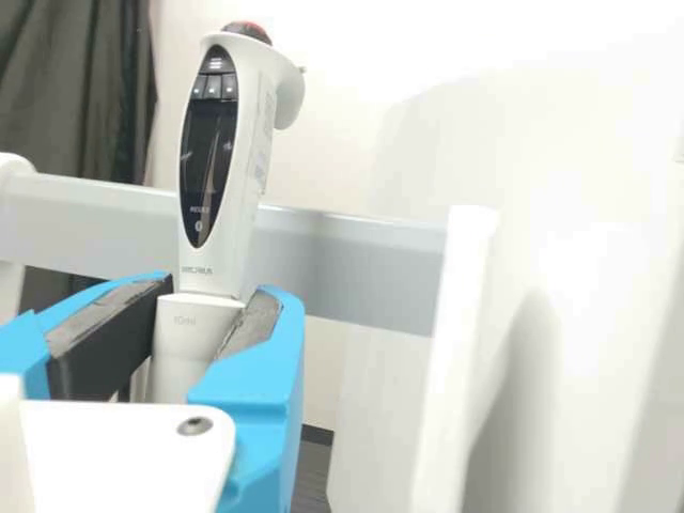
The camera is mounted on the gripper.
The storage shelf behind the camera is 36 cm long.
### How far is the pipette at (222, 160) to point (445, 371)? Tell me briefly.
Close to 12.9 centimetres.

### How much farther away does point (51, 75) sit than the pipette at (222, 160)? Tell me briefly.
Approximately 91.3 centimetres.

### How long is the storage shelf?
36 cm

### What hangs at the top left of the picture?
A dark curtain

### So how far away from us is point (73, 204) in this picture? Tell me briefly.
It's about 25.7 centimetres away.

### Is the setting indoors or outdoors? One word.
Indoors

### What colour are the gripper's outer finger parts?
Bright blue

